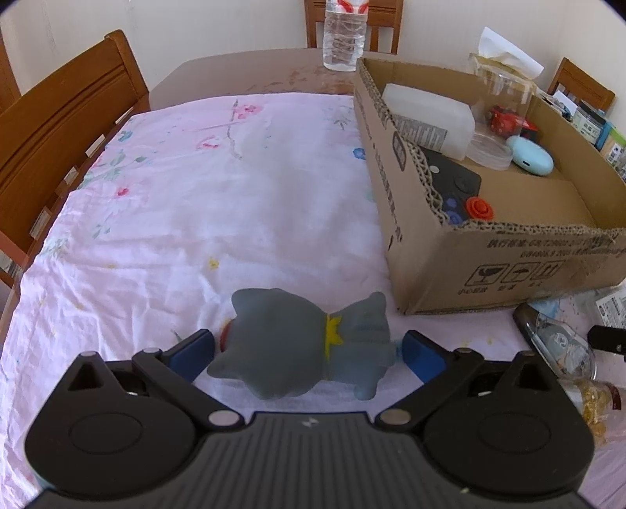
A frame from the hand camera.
Which is the closer of the two, the pink flowered tablecloth near (188, 219) or the grey toy animal near (301, 345)?
=> the grey toy animal
What is the Euclidean distance between the black flat case near (456, 178) and the open cardboard box near (470, 270)?
=> 105 millimetres
Estimate the distance that separates the pale blue oval case near (532, 155) and the grey toy animal near (301, 345).
=> 289 millimetres
is pixel (85, 116) behind the small red toy near (505, 120) depth-wise
=> yep
How far away does pixel (179, 293) sit from the point where this was shot?
=> 164 millimetres
distance from camera to the pale blue oval case near (532, 155)?
=> 219 millimetres
Find the distance between the black flat case near (456, 178) and the camera.
=> 193 millimetres
